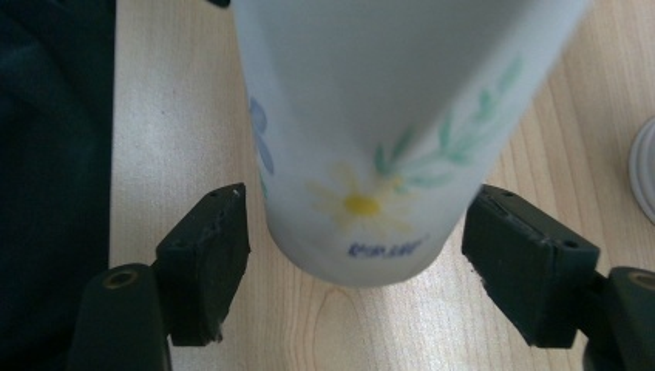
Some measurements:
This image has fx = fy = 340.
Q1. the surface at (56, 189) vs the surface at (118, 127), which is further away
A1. the surface at (56, 189)

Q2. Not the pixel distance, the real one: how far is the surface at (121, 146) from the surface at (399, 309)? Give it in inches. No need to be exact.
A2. about 6 inches

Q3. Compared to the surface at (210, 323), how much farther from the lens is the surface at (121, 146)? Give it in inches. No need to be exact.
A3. about 4 inches

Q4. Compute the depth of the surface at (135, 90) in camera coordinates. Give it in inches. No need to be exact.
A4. about 6 inches

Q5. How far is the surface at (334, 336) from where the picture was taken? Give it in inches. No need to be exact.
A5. about 6 inches

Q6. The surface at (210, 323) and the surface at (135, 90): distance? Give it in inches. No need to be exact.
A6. about 6 inches

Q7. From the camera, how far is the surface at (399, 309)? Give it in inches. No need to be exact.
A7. about 6 inches

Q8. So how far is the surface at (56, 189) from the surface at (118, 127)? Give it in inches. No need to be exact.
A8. about 3 inches

